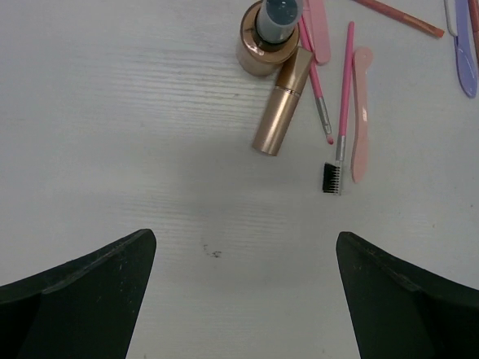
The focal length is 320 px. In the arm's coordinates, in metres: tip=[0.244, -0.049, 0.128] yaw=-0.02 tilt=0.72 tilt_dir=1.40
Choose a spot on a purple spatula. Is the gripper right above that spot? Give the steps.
Purple spatula: pixel (464, 49)
Where the gripper would land: (232, 198)
Gap right in the image ≈ 0.185 m
Gap up in the image ≈ 0.120 m
Image right, in the arm's axes = (cos(yaw), sin(yaw)) = (cos(-0.02), sin(-0.02)) = (1.000, -0.020)
Image up, in the arm's axes = (-sin(yaw), cos(yaw)) = (0.020, 1.000)
Move = gap right · image right + gap up · image up = 0.185 · (1.000, -0.020) + 0.120 · (0.020, 1.000) = (0.187, 0.116) m
Target = tip + move = (0.244, -0.049) + (0.187, 0.116) = (0.431, 0.067) m
Distance to move = √(0.187² + 0.116²) = 0.220 m
Lined up (within 0.02 m)? 0.220 ≥ 0.02, so no
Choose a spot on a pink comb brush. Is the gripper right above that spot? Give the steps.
Pink comb brush: pixel (343, 106)
Where the gripper would land: (232, 198)
Gap right in the image ≈ 0.088 m
Gap up in the image ≈ 0.074 m
Image right, in the arm's axes = (cos(yaw), sin(yaw)) = (cos(-0.02), sin(-0.02)) = (1.000, -0.020)
Image up, in the arm's axes = (-sin(yaw), cos(yaw)) = (0.020, 1.000)
Move = gap right · image right + gap up · image up = 0.088 · (1.000, -0.020) + 0.074 · (0.020, 1.000) = (0.089, 0.072) m
Target = tip + move = (0.244, -0.049) + (0.089, 0.072) = (0.333, 0.023) m
Distance to move = √(0.089² + 0.072²) = 0.114 m
Lined up (within 0.02 m)? 0.114 ≥ 0.02, so no
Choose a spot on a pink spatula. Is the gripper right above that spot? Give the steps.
Pink spatula: pixel (362, 114)
Where the gripper would land: (232, 198)
Gap right in the image ≈ 0.104 m
Gap up in the image ≈ 0.068 m
Image right, in the arm's axes = (cos(yaw), sin(yaw)) = (cos(-0.02), sin(-0.02)) = (1.000, -0.020)
Image up, in the arm's axes = (-sin(yaw), cos(yaw)) = (0.020, 1.000)
Move = gap right · image right + gap up · image up = 0.104 · (1.000, -0.020) + 0.068 · (0.020, 1.000) = (0.105, 0.066) m
Target = tip + move = (0.244, -0.049) + (0.105, 0.066) = (0.349, 0.017) m
Distance to move = √(0.105² + 0.066²) = 0.124 m
Lined up (within 0.02 m)? 0.124 ≥ 0.02, so no
